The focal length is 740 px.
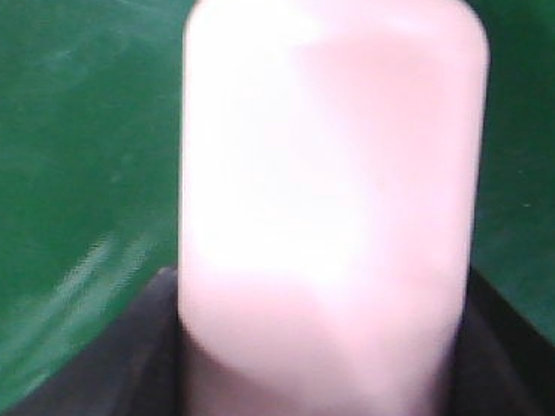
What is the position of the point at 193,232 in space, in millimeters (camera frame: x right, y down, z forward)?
(-12, 4, 108)

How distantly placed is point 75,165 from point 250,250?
11.9cm

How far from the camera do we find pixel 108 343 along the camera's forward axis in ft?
0.315

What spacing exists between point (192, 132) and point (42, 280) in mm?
136

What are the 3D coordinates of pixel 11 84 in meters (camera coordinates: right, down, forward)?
(-0.071, -0.033, 0.199)

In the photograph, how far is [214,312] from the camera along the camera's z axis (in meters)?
0.106

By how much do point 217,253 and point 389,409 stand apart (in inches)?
1.29

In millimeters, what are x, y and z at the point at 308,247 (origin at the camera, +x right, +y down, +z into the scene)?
(4, 5, 100)

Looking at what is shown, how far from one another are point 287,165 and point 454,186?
24 millimetres

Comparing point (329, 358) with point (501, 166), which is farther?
point (501, 166)

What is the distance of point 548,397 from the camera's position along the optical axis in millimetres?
82

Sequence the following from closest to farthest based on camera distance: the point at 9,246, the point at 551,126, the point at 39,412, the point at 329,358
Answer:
the point at 39,412
the point at 329,358
the point at 551,126
the point at 9,246

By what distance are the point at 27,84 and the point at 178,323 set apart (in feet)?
0.368

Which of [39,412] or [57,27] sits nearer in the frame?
[39,412]

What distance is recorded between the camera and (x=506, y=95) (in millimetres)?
180

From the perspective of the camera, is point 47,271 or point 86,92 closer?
point 86,92

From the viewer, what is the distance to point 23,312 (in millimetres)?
231

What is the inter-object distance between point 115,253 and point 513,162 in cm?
11.4

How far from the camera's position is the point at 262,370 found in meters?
0.106

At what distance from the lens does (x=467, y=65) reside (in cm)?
9.8

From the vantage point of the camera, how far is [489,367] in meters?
0.096

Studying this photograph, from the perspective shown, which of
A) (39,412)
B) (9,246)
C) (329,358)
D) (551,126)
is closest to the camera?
(39,412)

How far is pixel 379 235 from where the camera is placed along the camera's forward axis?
100 mm
